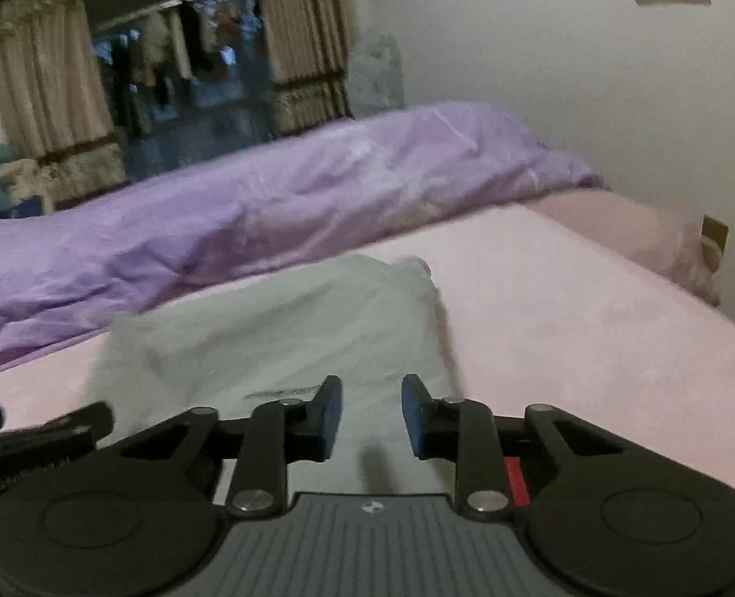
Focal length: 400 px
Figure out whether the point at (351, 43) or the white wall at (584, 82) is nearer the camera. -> The white wall at (584, 82)
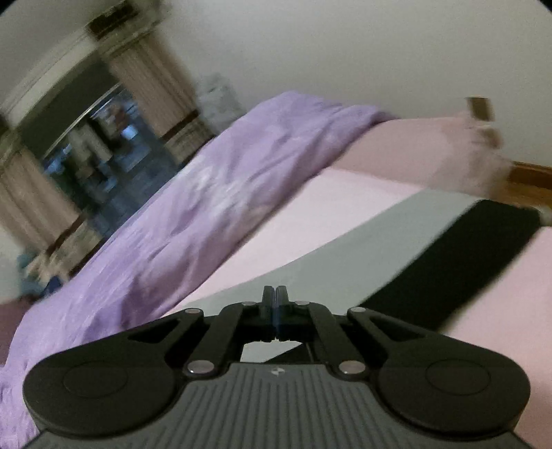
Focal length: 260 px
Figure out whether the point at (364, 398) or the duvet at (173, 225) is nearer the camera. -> The point at (364, 398)
